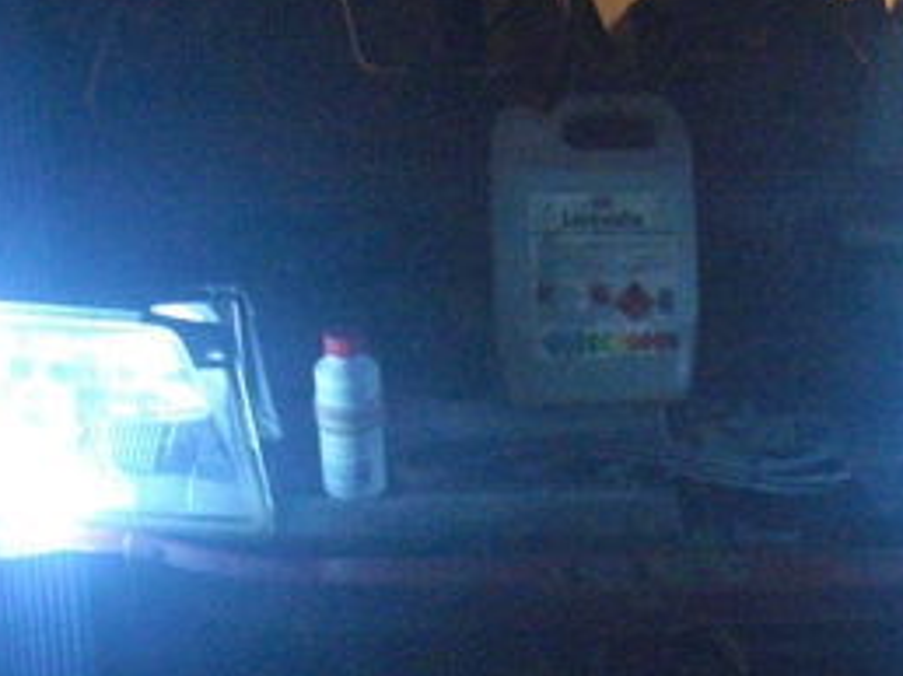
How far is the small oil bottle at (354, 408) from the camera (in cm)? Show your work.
Opposite edges: (342, 334), (356, 501)
Real span ≈ 15.2 cm
Span in the image = √((356 - 342)² + (501 - 334)²) = 168 px
Focal length ≈ 1810 px
Distance from the camera = focal length · real span / span in the image = 1810 · 15.2 / 168 = 163.8 cm
